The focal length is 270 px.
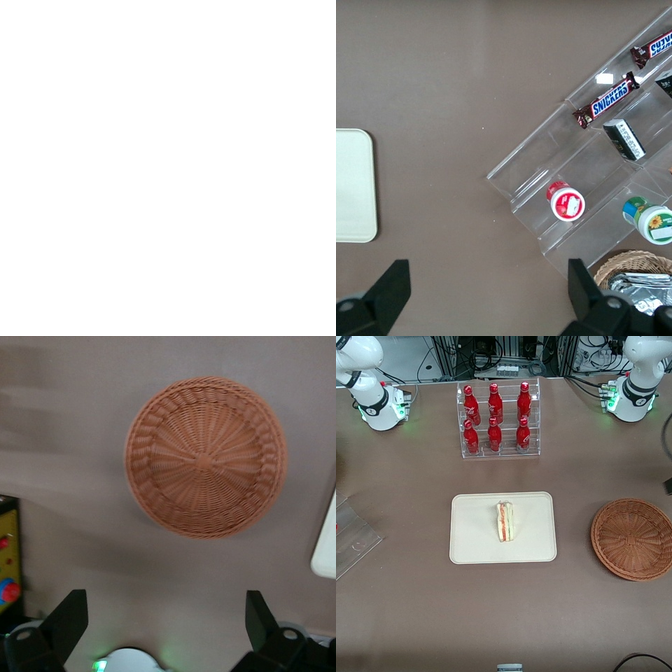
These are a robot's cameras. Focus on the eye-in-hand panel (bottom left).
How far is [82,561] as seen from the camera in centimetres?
65.8

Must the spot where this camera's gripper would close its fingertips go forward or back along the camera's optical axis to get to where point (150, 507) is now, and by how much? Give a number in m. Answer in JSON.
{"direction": "forward", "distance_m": 0.376}

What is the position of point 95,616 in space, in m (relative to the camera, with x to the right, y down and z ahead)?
(-0.183, 0.286, 0.701)

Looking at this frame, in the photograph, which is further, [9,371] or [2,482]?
[2,482]

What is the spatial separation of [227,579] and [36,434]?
51.8 cm

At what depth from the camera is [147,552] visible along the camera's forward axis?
2.049ft

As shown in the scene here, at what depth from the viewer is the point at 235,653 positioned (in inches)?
26.42

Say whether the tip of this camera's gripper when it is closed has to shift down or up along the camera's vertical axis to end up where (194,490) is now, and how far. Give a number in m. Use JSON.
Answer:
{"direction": "up", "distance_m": 0.081}

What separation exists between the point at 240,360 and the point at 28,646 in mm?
521

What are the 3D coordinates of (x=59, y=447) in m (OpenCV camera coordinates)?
(-0.224, -0.117, 0.583)

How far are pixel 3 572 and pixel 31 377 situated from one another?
1.347ft

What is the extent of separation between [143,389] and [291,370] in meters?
0.272

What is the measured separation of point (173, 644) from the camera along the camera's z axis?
692 mm

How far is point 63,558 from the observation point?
663 millimetres

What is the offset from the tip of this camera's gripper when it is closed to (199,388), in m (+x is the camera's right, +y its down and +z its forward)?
(0.053, -0.252, 0.302)

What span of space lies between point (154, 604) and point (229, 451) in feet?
1.331

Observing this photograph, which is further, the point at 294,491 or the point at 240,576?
the point at 240,576

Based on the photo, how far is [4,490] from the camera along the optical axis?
632 millimetres

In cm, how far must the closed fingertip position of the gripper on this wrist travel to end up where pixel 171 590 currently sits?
50.5

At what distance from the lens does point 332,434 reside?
489mm

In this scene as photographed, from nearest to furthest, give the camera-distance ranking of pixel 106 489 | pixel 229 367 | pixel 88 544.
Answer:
1. pixel 229 367
2. pixel 106 489
3. pixel 88 544

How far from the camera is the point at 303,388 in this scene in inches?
18.71

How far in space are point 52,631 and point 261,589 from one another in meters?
0.575

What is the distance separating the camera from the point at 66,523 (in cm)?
63.4

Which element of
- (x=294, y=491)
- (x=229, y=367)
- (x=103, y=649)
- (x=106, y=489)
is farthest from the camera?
(x=103, y=649)

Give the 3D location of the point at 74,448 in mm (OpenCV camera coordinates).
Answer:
(-194, -115, 579)

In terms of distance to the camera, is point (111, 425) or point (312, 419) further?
point (111, 425)
